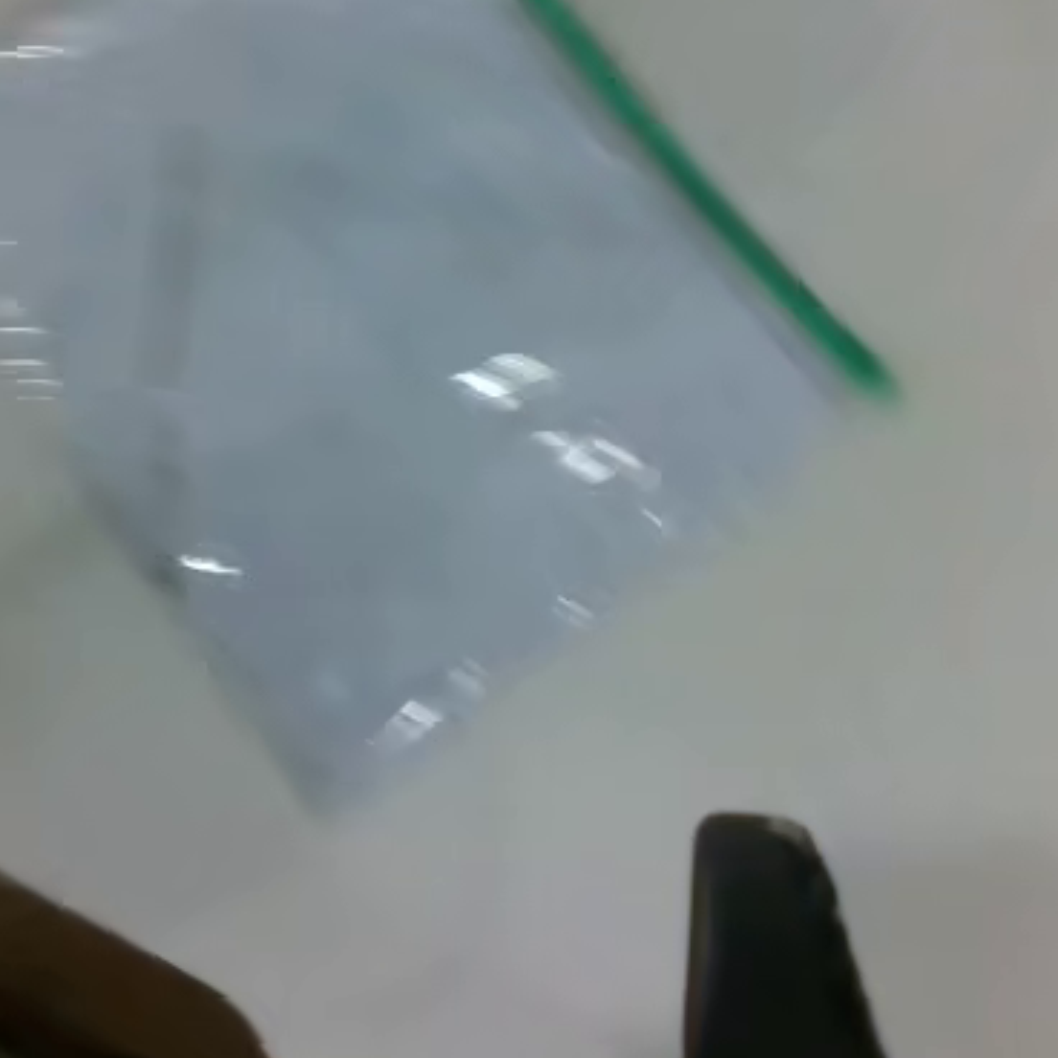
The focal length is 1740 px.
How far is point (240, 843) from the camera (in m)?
0.584
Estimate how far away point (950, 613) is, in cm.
56.2
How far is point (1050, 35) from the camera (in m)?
0.593
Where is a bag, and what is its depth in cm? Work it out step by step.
Location: (343, 303)
Edges: (97, 502), (612, 65)
Size in the image = sqrt((612 - 97)^2 + (502 - 65)^2) = 675 px
Actual size: about 23.4 cm
Distance from the camera = focal length * actual size / size in the image = 1740 * 23.4 / 675 = 60.3 cm
